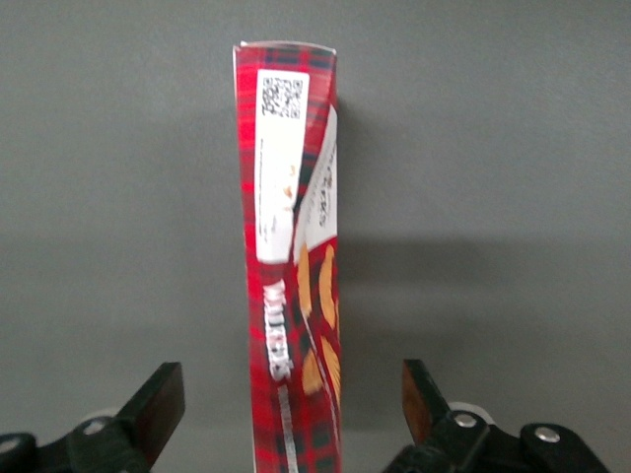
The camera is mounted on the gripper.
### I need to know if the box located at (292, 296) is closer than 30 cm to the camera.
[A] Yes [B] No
A

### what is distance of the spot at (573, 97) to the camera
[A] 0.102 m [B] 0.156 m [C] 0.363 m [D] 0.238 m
D

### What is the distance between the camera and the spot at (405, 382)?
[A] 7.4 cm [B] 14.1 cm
B

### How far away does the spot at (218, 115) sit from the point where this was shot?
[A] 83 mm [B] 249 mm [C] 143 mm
B

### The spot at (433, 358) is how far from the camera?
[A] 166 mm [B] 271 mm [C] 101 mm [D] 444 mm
B

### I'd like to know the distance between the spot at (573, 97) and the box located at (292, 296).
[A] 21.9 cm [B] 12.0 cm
A

